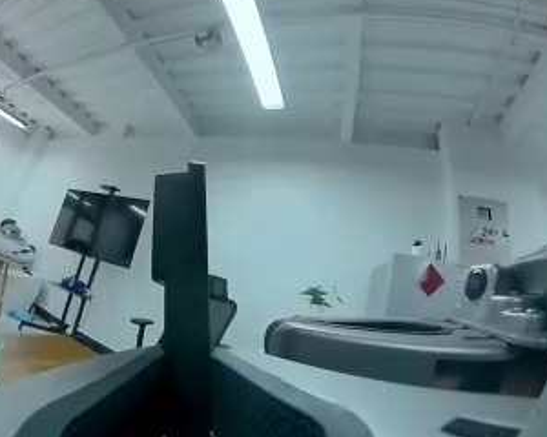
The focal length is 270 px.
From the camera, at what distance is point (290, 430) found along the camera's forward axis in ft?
0.233

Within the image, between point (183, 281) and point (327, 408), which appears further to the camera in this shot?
point (183, 281)

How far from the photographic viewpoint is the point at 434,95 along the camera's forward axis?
8.676 feet

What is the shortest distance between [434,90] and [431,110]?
287 millimetres

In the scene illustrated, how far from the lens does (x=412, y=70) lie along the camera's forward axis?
7.962 feet

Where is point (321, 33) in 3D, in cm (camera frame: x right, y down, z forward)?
(50.7, -161.7, 220.8)

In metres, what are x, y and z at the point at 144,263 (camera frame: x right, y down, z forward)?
(-1.579, 0.588, 3.159)

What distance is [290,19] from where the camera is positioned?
2036mm

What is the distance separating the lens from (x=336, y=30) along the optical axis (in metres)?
2.155

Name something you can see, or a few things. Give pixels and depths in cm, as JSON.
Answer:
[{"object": "handset", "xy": [183, 339], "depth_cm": 10.2}]

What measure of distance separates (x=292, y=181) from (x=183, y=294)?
130.92 inches

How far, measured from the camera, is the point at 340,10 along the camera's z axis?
75.53 inches

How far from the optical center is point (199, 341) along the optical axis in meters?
0.103

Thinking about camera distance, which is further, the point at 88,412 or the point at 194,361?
the point at 194,361

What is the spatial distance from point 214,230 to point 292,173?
1182 mm

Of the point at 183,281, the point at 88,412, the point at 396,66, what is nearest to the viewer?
the point at 88,412

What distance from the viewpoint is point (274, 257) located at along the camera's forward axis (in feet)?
10.243
